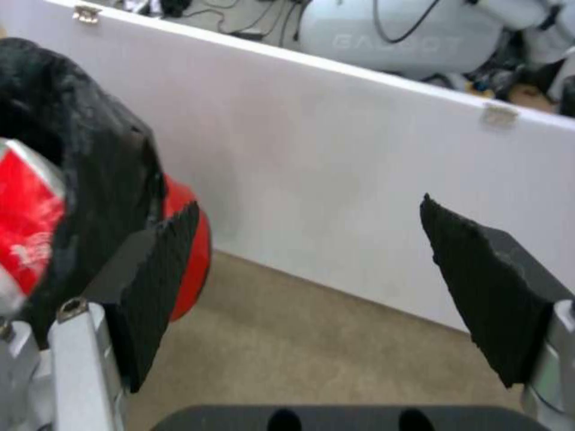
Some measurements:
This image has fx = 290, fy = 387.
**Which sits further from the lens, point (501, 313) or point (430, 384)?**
Point (430, 384).

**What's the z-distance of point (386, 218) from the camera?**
About 56.4 centimetres from the camera.

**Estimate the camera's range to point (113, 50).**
Somewhere near 55.3 centimetres.

